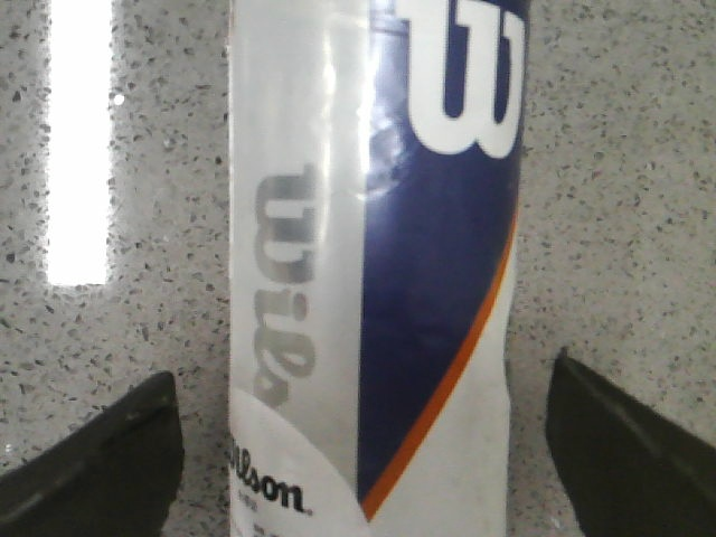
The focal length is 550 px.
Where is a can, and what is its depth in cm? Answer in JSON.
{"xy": [369, 280], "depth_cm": 10.5}
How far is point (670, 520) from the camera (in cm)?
7.4
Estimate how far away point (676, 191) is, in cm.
21.2
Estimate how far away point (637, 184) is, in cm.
20.7
